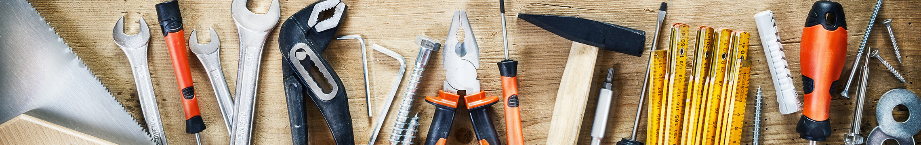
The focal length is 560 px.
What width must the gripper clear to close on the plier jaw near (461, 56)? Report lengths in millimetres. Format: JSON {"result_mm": 31}
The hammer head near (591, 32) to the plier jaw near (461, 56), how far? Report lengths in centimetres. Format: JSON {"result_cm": 11}
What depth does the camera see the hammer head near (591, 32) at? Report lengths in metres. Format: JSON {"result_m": 0.47}
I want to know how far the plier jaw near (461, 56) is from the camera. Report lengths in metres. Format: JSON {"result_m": 0.47}
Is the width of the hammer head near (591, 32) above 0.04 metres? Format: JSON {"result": false}
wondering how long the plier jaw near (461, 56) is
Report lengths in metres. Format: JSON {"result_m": 0.07}
